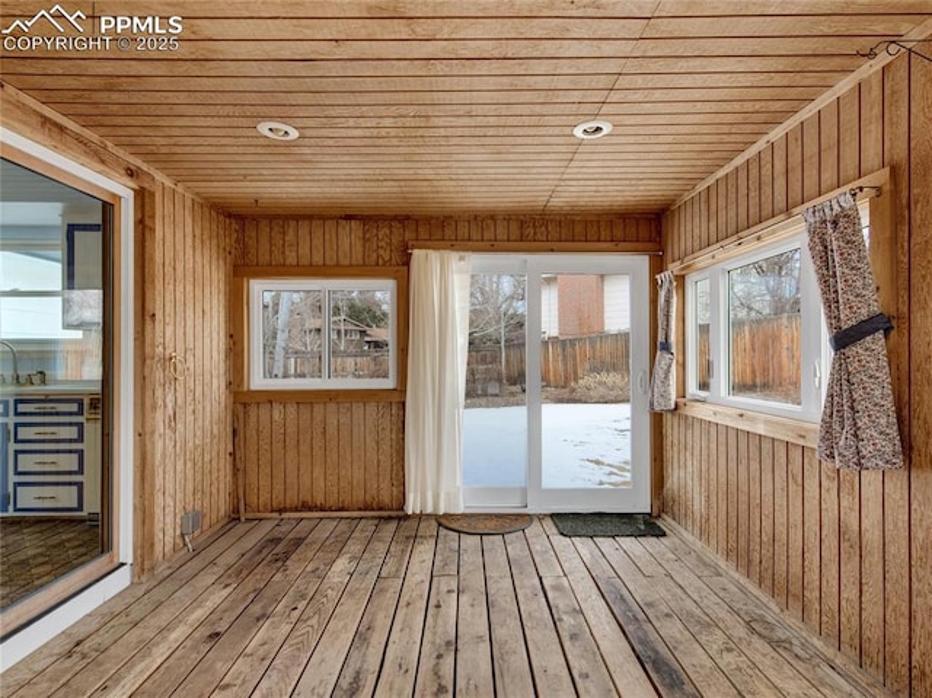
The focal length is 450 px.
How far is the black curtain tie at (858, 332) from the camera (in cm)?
167.1
